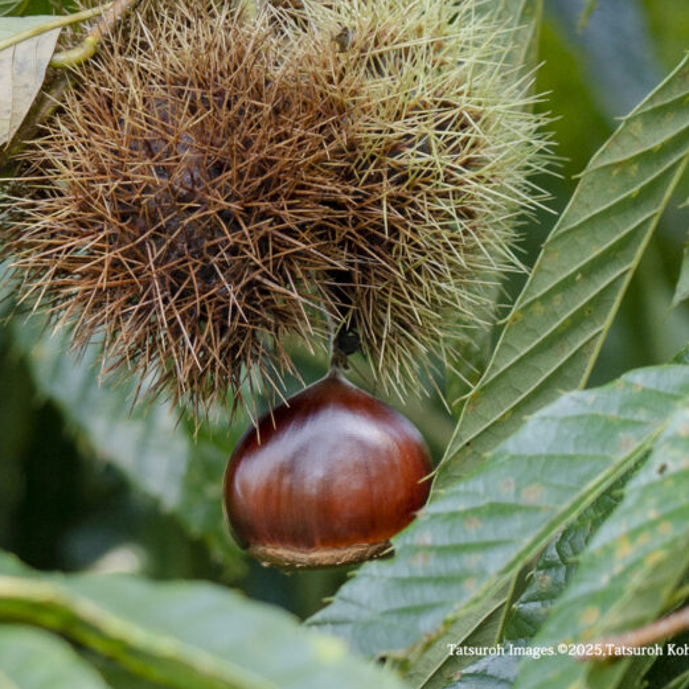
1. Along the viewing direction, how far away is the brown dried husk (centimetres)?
28 centimetres
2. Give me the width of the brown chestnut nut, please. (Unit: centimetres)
3 centimetres
